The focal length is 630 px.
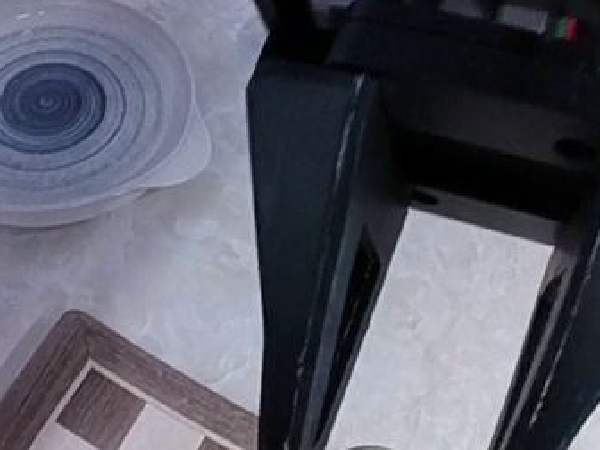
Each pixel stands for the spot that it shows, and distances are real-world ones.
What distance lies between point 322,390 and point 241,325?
230 mm

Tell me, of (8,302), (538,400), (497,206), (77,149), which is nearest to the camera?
(538,400)

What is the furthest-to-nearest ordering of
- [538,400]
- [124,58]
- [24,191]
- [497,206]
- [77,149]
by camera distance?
[124,58]
[77,149]
[24,191]
[497,206]
[538,400]

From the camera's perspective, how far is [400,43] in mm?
96

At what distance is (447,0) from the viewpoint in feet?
0.31

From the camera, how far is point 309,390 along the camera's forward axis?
3.98 inches

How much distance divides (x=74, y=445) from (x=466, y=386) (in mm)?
214

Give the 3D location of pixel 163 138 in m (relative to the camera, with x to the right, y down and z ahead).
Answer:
(-0.083, -0.052, 0.373)

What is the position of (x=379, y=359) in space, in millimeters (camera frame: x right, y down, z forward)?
(43, 74, 341)

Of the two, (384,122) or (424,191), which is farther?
(424,191)

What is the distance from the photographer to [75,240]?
334mm

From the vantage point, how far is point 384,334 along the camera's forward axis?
0.35 m

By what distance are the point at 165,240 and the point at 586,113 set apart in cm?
29.0

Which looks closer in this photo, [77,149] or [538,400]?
[538,400]

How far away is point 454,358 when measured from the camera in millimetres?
353

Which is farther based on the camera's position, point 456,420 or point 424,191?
point 456,420

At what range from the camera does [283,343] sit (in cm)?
10.2

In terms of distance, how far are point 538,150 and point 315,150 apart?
37 millimetres

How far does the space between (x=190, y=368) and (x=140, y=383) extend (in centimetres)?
4.0

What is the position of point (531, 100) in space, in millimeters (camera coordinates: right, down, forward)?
(34, -19, 88)

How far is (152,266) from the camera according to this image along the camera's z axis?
338 mm

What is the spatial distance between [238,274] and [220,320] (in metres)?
0.03

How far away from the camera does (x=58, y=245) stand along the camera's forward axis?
32.9 cm
